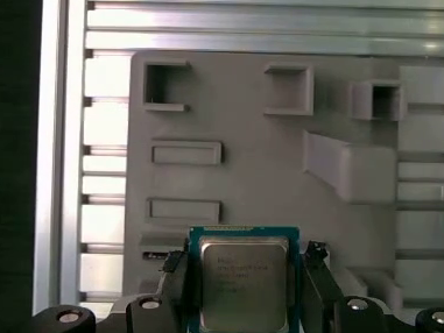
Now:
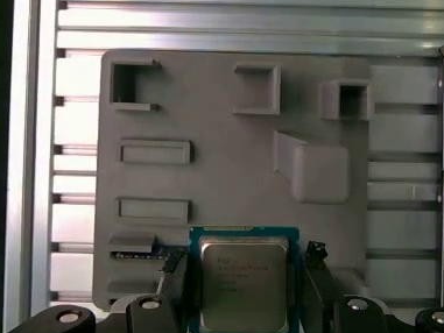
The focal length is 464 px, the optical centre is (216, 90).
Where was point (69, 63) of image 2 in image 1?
[97, 64]
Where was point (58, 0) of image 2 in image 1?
[87, 1]
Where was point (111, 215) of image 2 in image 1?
[142, 216]
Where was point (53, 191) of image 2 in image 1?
[82, 192]
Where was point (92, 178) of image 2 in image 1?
[121, 179]
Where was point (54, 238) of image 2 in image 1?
[83, 238]
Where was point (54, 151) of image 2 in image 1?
[83, 152]
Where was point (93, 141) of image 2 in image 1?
[122, 142]
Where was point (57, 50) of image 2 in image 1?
[86, 51]
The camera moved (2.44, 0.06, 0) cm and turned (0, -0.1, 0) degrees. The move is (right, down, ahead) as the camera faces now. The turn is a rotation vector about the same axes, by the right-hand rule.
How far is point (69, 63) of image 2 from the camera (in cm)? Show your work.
Match in image 1: (97, 64)
Lens distortion: small
With the camera's turn undone = (97, 64) rotated by (0, 0.1, 0) degrees = (98, 64)
Parallax in x = 98 - 69 = 29 px
Pixels from centre = 98 - 216 = -118 px
Depth = (focal length · move right - pixels from centre · move ahead) / parallax = (464 · 2.44 - (-118) · 0) / 29 = (1132.16 - 0) / 29 = 1132.16 / 29 = 39.0 cm
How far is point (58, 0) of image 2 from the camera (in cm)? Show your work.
Match in image 1: (87, 1)
Lens distortion: small
With the camera's turn undone = (87, 1) rotated by (0, 0.1, 0) degrees = (88, 1)
Parallax in x = 88 - 58 = 30 px
Pixels from centre = 88 - 216 = -128 px
Depth = (focal length · move right - pixels from centre · move ahead) / parallax = (464 · 2.44 - (-128) · 0) / 30 = (1132.16 - 0) / 30 = 1132.16 / 30 = 37.7 cm
